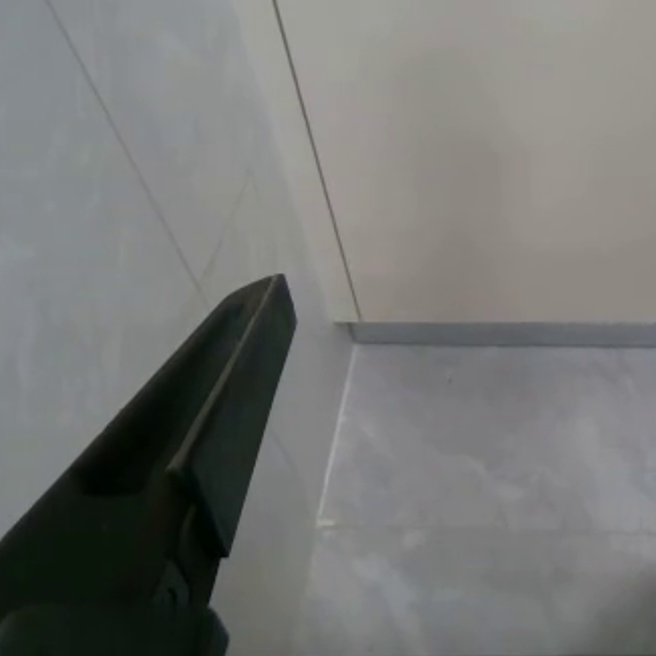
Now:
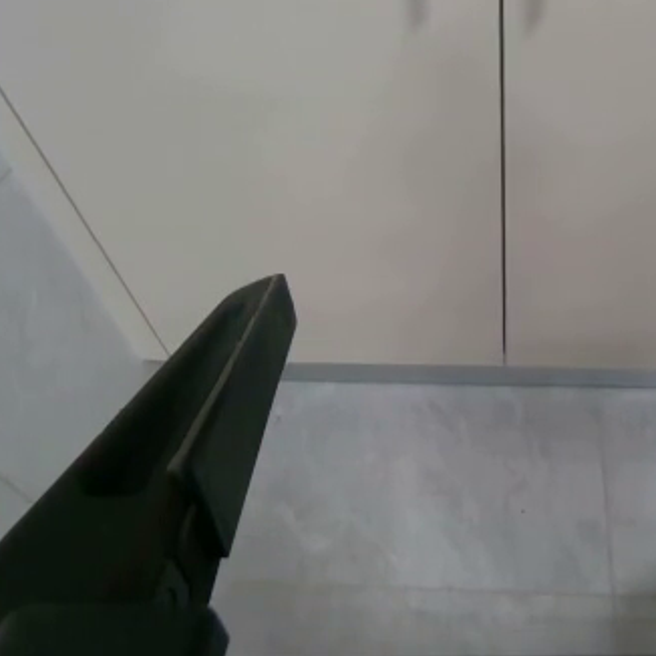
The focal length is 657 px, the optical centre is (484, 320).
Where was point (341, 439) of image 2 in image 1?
[517, 397]
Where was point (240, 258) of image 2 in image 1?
[464, 214]
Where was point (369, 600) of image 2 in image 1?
[573, 544]
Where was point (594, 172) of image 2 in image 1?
out of view
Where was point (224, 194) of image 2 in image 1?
[470, 149]
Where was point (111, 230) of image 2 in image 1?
[349, 185]
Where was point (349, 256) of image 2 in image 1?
[569, 213]
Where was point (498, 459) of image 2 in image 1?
out of view
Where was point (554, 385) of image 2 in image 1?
out of view
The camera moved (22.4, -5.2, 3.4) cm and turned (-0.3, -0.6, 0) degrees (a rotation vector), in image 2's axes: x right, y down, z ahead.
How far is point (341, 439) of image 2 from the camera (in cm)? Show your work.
Same point in image 1: (517, 397)
Lens distortion: small
Corrected for the turn = (517, 397) rotated by (0.3, 0.6, 0) degrees = (524, 394)
Disparity in x = 524 - 341 = 183 px
Pixels from centre = 524 - 484 = 40 px
Depth = (focal length × move right - pixels from centre × move ahead) / disparity = (657 × 22.4 - 40 × 3.4) / 183 = (14716.8 - 136) / 183 = 14580.8 / 183 = 79.7 cm
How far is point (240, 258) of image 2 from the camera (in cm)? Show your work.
Same point in image 1: (464, 214)
Lens distortion: small
Corrected for the turn = (464, 214) rotated by (0.3, 0.6, 0) degrees = (471, 210)
Disparity in x = 471 - 240 = 231 px
Pixels from centre = 471 - 484 = -13 px
Depth = (focal length × move right - pixels from centre × move ahead) / disparity = (657 × 22.4 - (-13) × 3.4) / 231 = (14716.8 - (-44.2)) / 231 = 14761 / 231 = 63.9 cm
